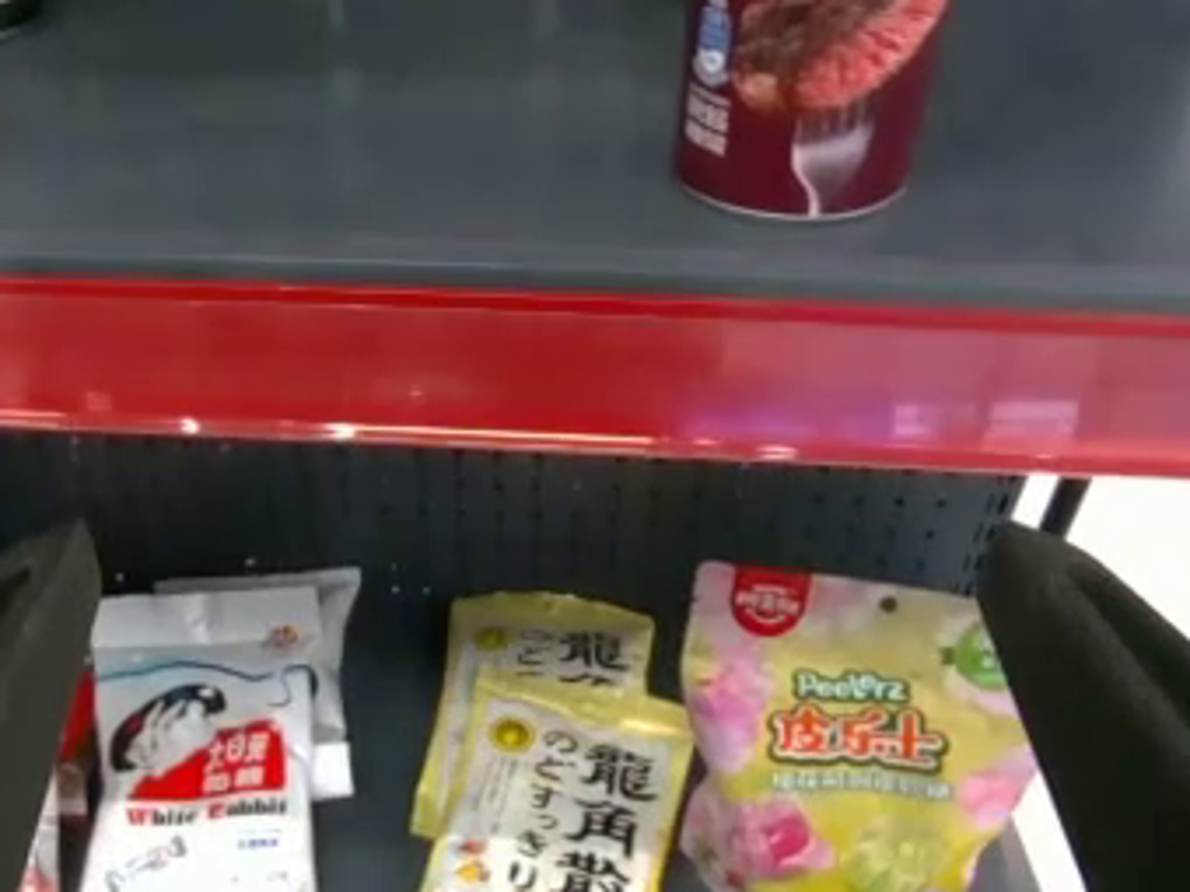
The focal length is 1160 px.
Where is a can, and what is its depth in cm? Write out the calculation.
Position in the image: (810, 43)
Opposite edges: (684, 96), (925, 96)
Size in pixels = 925 - 684 = 241 px
Real size ≈ 5.9 cm
Distance from the camera = focal length × real size / size in pixels = 1160 × 5.9 / 241 = 28.4 cm
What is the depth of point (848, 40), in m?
0.279
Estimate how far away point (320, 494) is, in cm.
75.5
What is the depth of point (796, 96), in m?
0.288
